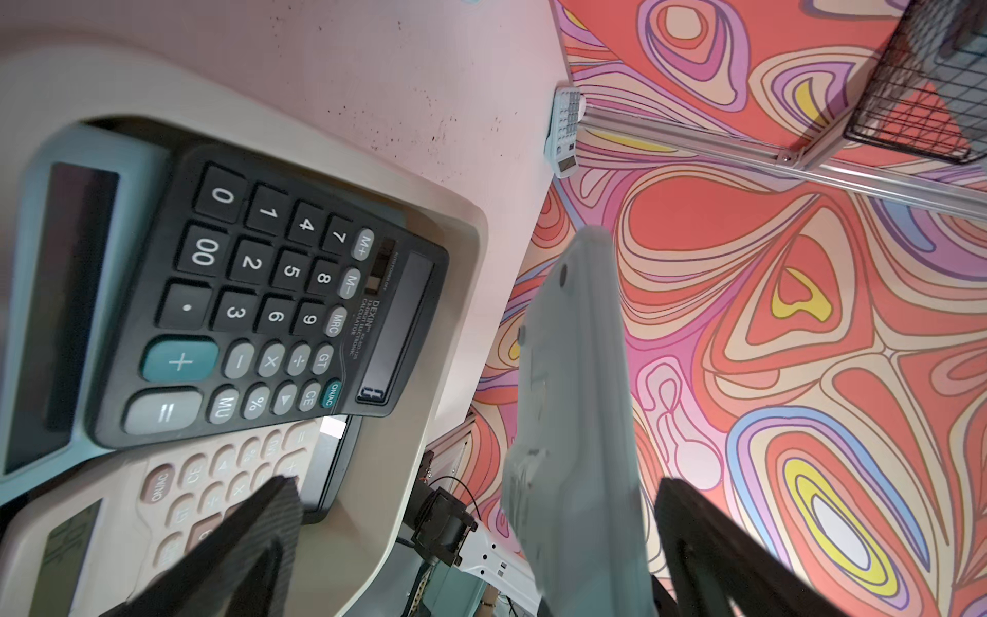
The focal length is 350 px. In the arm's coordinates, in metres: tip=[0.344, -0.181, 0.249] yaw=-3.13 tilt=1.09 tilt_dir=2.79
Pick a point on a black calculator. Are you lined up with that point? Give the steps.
Black calculator: at (279, 307)
Where the gripper would land if lowered straight down: (209, 315)
Gap right in the image: about 0.023 m
Gap up in the image: about -0.013 m, after correcting for the viewing angle (in raw pixels, the point is above the landing spot)
Image right, in the arm's axes = (cos(yaw), sin(yaw)) = (cos(-3.13), sin(-3.13)) = (-1.000, -0.012)
Image up, in the arm's axes = (-sin(yaw), cos(yaw)) = (0.012, -1.000)
Move = gap right * image right + gap up * image up = 0.023 * (-1.000, -0.012) + (-0.013) * (0.012, -1.000) = (-0.023, 0.013) m
New position = tip + move = (0.344, -0.181) + (-0.023, 0.013) = (0.321, -0.168) m
Length of the move = sqrt((-0.023)^2 + 0.013^2) = 0.026 m
Lined up (within 0.02 m)? 0.026 >= 0.02, so no
